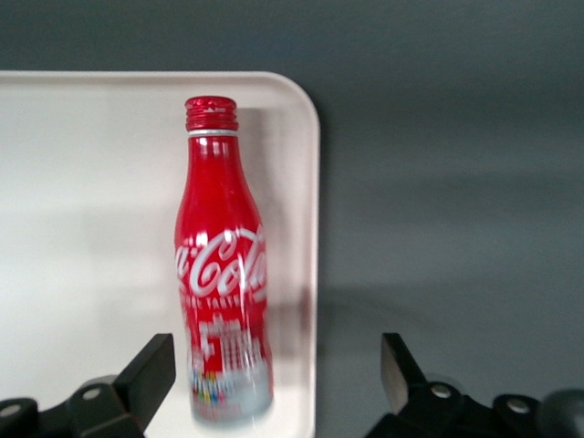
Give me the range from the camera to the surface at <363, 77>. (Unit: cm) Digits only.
22.5
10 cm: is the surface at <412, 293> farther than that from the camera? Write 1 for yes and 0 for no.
1
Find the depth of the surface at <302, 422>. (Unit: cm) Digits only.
25.8
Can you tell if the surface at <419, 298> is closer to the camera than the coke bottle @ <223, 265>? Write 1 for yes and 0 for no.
0
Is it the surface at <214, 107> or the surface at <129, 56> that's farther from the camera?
surface at <129, 56>
